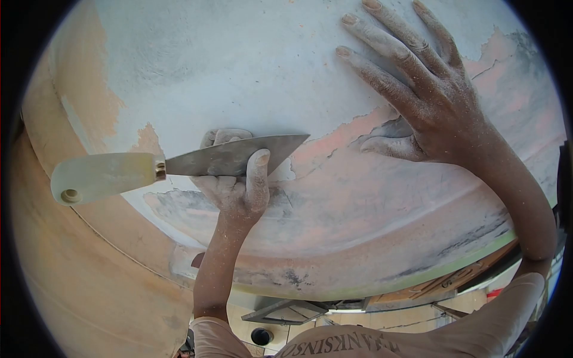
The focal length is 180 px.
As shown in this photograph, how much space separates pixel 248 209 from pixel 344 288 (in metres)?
0.239

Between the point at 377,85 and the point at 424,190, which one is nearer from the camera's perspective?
the point at 377,85

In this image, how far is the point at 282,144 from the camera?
0.156 metres

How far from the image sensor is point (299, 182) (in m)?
0.214

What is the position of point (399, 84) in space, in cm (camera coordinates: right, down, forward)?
(7.3, -6.9, 9.5)

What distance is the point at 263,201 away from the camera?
0.174 metres

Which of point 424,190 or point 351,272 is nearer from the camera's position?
point 424,190

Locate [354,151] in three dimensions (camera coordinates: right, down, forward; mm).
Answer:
(61, -34, 170)

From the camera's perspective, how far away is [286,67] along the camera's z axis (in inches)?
4.71

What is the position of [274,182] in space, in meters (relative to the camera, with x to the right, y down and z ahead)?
(-0.020, -0.005, 0.221)

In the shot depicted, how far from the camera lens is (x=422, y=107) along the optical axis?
0.094 meters

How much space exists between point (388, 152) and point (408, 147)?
20mm

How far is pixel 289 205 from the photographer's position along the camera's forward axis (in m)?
0.253

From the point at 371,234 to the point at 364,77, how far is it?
0.259m

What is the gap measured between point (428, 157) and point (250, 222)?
192 mm

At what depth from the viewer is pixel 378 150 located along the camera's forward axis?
0.144 m

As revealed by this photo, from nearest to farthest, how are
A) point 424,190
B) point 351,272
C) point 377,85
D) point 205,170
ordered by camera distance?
point 377,85
point 205,170
point 424,190
point 351,272

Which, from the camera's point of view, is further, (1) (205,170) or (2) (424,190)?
(2) (424,190)

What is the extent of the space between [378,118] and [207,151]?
139mm

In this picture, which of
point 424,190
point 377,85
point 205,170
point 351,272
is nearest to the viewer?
point 377,85

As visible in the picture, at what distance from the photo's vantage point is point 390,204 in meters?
0.222

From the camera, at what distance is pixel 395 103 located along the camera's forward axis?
0.103 meters

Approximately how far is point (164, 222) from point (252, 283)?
0.994 feet
